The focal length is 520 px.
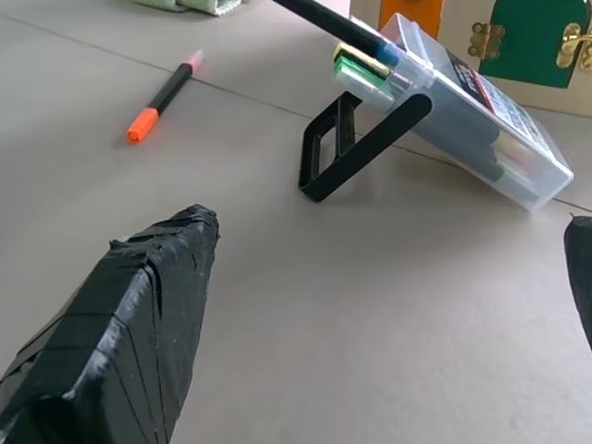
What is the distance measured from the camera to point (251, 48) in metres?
0.494

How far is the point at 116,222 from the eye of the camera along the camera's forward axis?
11.65 inches

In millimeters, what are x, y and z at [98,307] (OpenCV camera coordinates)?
(-24, 10, 66)

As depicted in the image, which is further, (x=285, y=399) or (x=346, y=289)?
(x=346, y=289)

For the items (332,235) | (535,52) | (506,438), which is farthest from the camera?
(535,52)

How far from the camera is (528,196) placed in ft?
0.987

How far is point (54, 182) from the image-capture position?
32.2 centimetres

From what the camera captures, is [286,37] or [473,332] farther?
[286,37]

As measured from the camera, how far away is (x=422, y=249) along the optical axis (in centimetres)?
28.4

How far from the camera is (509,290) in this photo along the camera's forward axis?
26.1cm

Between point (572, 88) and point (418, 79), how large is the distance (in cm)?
21.4

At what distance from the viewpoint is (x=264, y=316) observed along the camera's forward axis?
247mm

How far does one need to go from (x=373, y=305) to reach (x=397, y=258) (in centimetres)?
3.6

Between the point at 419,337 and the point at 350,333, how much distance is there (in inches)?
1.26

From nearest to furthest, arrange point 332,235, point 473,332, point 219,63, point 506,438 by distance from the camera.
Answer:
1. point 506,438
2. point 473,332
3. point 332,235
4. point 219,63

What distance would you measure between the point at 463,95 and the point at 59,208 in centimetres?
23.2

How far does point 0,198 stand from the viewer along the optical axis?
0.310 m

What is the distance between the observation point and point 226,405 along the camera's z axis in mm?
213

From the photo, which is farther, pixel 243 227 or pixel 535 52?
pixel 535 52

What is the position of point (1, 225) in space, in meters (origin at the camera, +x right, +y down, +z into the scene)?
(-0.158, 0.002, 0.292)

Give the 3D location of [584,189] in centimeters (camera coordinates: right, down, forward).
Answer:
(19.1, -2.1, 32.9)

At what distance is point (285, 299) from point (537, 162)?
161 millimetres

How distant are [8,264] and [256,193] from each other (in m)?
0.134
